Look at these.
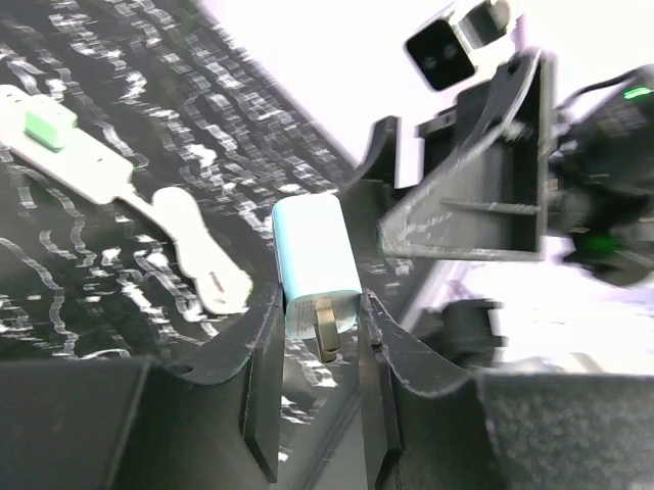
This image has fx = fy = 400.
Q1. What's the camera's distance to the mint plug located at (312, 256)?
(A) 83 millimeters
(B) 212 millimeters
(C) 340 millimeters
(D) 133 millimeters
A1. D

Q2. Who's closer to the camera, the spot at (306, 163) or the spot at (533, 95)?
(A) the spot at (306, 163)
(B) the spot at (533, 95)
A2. B

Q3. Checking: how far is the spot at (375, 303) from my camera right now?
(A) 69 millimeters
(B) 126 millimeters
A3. B

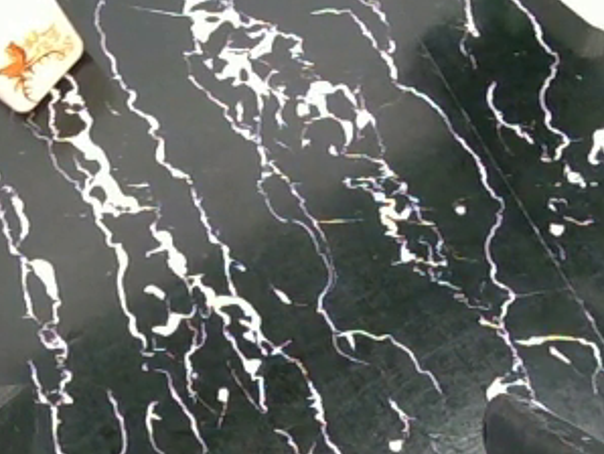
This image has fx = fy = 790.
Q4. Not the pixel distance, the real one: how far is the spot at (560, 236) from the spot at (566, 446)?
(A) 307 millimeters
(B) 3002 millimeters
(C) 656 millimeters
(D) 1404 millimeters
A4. A

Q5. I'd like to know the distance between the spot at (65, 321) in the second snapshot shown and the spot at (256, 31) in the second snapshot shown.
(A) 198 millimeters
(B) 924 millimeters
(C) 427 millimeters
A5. A

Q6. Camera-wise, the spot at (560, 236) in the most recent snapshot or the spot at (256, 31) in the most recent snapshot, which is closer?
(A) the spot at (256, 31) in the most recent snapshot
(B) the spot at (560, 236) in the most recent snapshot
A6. B

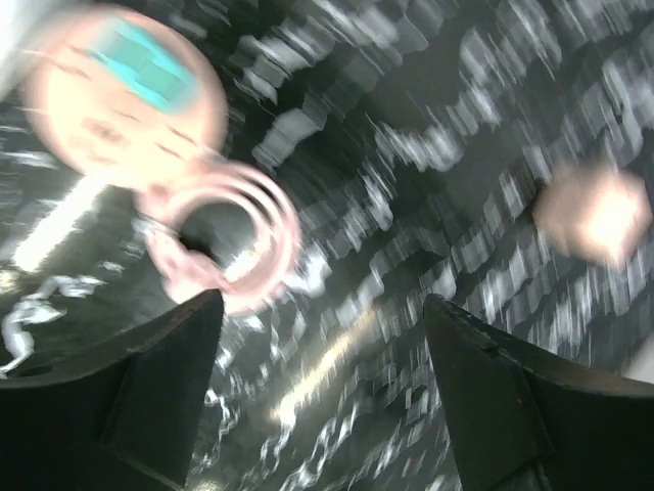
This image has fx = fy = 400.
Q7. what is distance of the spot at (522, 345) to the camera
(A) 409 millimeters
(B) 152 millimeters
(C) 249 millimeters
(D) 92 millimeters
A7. D

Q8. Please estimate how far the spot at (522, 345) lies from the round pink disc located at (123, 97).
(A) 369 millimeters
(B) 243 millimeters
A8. B

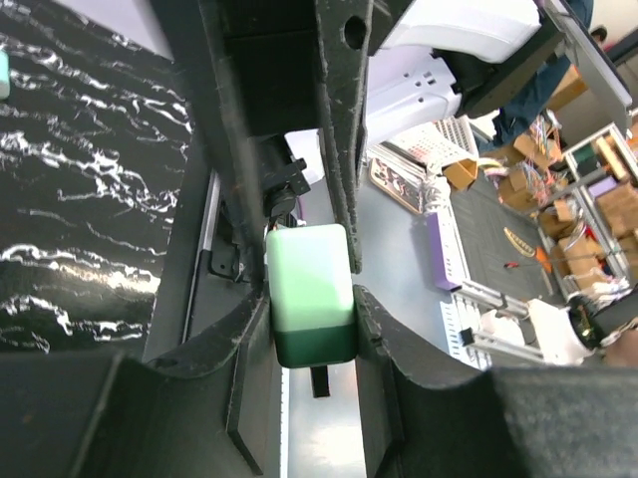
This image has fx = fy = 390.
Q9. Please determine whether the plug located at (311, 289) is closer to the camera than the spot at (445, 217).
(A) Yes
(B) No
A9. A

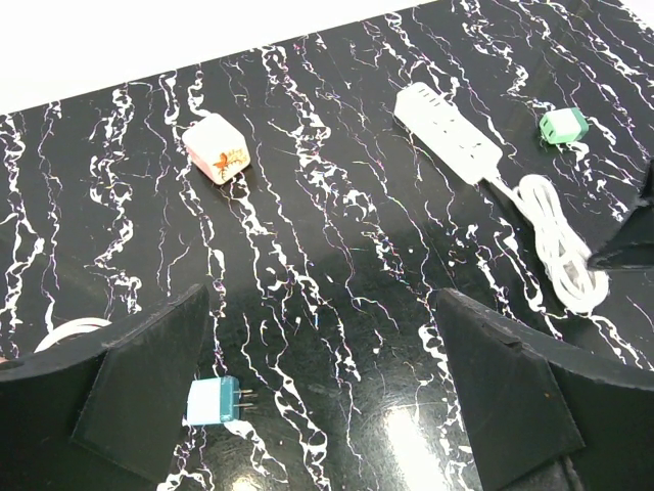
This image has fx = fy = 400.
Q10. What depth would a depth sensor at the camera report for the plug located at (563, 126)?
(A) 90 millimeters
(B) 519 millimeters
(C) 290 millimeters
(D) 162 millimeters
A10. B

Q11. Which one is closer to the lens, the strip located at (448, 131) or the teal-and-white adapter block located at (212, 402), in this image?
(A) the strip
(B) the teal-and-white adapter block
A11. B

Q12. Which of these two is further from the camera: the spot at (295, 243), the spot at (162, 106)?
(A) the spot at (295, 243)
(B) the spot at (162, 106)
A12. B

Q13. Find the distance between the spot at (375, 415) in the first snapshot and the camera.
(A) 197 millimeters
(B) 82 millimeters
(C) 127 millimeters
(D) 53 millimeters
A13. B

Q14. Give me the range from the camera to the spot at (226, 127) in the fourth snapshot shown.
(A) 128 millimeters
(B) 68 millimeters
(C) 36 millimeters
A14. A

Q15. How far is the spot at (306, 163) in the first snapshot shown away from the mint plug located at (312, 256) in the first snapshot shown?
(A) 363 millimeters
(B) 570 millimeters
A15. B

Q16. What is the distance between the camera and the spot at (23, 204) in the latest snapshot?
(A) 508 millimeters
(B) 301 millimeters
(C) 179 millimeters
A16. A

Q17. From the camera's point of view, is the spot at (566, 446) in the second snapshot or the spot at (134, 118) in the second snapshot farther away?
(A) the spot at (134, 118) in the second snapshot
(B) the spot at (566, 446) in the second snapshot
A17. A

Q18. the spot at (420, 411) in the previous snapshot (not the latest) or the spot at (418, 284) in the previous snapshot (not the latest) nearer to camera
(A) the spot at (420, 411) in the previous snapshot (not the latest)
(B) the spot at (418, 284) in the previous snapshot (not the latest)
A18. A

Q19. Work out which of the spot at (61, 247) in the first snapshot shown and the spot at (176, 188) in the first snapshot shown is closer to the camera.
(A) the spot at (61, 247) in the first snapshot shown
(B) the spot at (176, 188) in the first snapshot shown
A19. A

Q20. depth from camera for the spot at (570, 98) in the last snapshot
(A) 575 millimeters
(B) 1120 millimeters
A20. A

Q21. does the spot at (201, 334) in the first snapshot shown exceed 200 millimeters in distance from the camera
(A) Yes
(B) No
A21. A

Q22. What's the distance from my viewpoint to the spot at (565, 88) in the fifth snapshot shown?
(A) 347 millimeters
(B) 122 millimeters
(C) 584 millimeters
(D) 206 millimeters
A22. C

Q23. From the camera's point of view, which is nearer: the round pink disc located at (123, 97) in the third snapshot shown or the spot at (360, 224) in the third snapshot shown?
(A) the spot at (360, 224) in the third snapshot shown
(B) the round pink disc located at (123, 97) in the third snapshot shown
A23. B

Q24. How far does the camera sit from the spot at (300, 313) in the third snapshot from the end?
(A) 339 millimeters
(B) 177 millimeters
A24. A

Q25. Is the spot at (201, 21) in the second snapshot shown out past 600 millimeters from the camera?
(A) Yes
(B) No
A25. B

